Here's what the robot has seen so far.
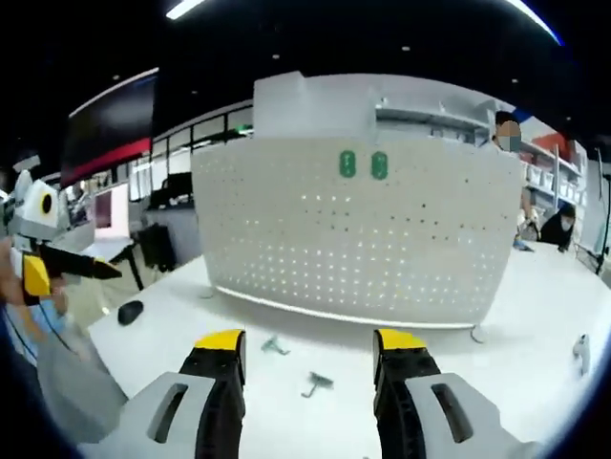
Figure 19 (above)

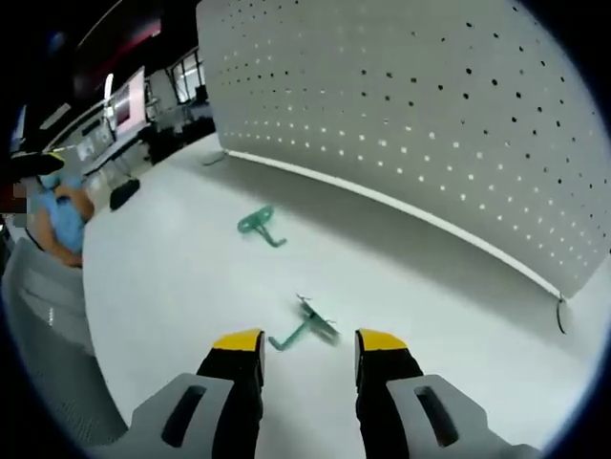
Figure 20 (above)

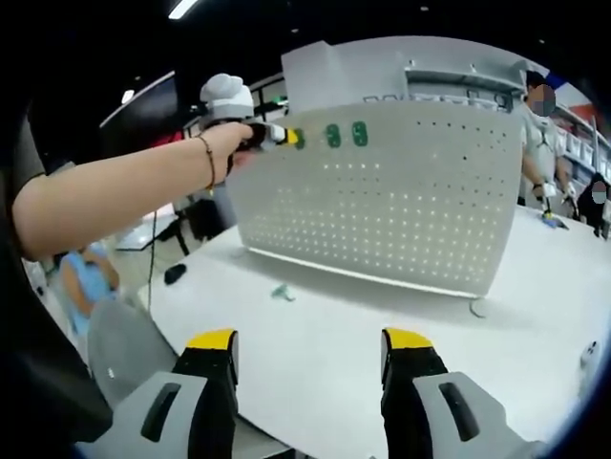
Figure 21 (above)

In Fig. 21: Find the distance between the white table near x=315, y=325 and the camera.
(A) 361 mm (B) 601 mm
(A) 361 mm

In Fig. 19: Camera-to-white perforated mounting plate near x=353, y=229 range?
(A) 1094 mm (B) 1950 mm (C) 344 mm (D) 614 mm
(C) 344 mm

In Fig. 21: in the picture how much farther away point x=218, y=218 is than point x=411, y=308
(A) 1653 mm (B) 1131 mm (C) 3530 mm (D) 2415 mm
(D) 2415 mm

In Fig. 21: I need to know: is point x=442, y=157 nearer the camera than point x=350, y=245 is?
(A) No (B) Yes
(B) Yes

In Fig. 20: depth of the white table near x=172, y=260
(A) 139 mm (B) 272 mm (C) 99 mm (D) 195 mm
(D) 195 mm

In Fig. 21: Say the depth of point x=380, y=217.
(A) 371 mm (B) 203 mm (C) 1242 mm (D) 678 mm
(A) 371 mm

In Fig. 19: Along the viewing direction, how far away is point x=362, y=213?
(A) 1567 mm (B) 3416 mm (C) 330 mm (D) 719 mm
(C) 330 mm

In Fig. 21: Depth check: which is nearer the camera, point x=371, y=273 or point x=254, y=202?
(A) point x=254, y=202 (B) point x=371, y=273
(B) point x=371, y=273

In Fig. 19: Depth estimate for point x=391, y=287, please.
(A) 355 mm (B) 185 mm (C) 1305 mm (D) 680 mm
(A) 355 mm

